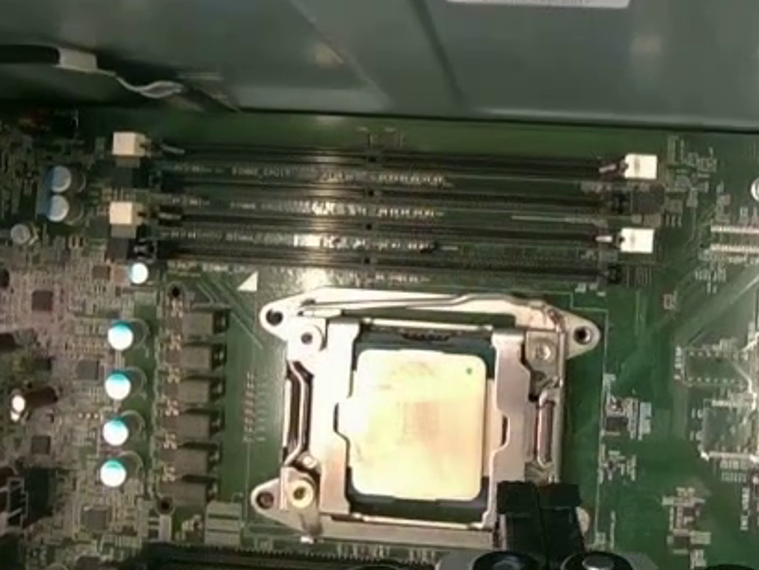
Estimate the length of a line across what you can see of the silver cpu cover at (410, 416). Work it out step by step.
Actual size ≈ 8.2 cm
Endpoints: (286, 410), (561, 424)
Apparent size = √((561 - 286)² + (424 - 410)²) = 275 px
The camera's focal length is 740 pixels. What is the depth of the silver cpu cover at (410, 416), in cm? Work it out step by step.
Distance from the camera = focal length × actual size / apparent size = 740 × 8.2 / 275 = 22.1 cm
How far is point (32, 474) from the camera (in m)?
0.225
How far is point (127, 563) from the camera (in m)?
0.213
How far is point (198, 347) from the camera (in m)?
0.221
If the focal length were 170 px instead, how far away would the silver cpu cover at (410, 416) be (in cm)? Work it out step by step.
Distance from the camera = focal length × actual size / apparent size = 170 × 8.2 / 275 = 5.1 cm
